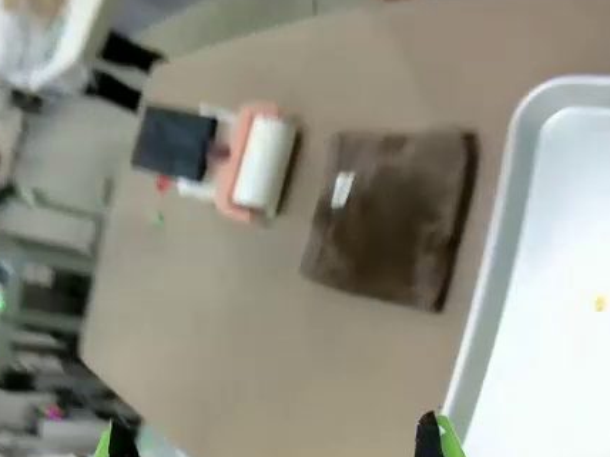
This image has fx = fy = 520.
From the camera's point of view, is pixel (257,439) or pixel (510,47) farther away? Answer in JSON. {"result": "pixel (257,439)"}
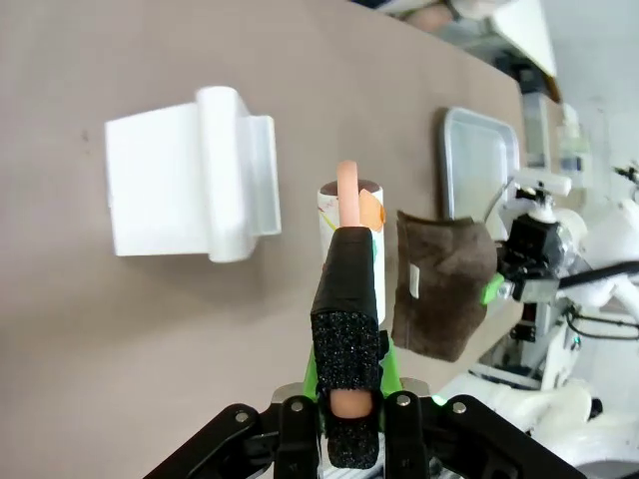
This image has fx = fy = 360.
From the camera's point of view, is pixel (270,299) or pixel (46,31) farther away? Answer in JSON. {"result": "pixel (270,299)"}
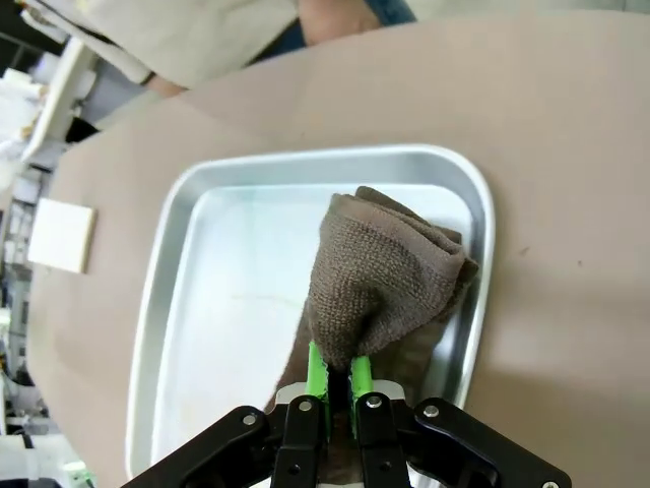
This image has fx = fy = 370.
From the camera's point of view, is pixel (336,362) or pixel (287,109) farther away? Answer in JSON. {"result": "pixel (287,109)"}
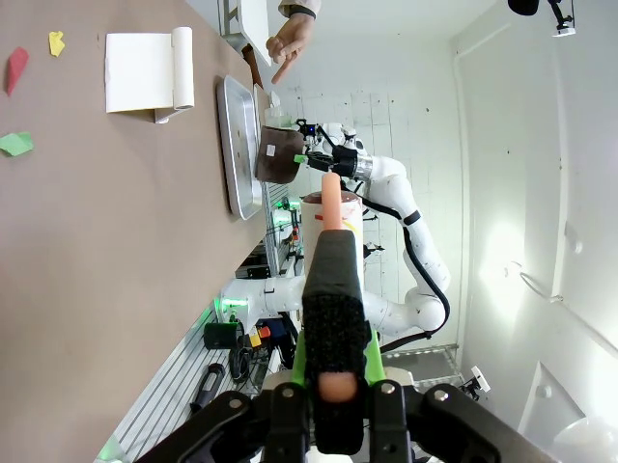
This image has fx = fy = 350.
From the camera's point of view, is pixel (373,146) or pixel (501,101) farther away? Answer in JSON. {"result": "pixel (373,146)"}
